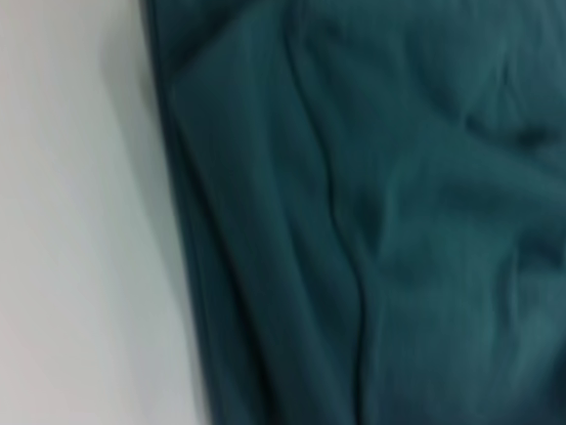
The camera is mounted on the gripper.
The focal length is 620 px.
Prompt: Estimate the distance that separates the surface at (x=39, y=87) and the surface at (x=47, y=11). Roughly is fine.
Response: 2 centimetres

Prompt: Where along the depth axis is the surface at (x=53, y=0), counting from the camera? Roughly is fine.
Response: 17 centimetres

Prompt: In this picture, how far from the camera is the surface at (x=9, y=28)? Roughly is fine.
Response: 16 centimetres

